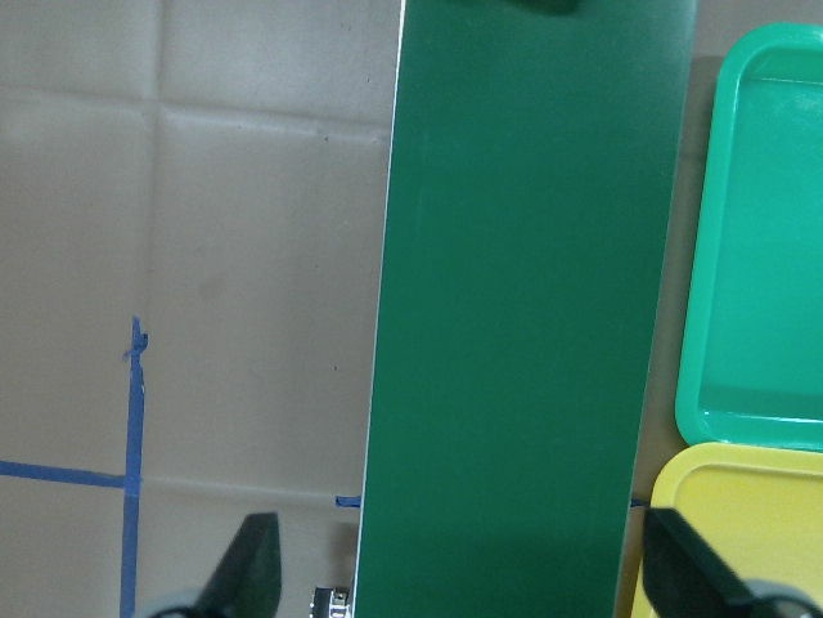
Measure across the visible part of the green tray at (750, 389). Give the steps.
Real size ≈ 24.9 cm
Edge pixels: (749, 34), (749, 443)
Size in the image = 443 - 34 = 409 px
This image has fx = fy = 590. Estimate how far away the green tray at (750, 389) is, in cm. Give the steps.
Depth = focal length × real size / size in the image = 590 × 24.9 / 409 = 35.9 cm
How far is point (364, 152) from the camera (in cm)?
37.7
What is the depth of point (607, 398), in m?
0.32
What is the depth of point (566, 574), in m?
0.34
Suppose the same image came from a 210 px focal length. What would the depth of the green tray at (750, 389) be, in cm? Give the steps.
Depth = focal length × real size / size in the image = 210 × 24.9 / 409 = 12.8 cm
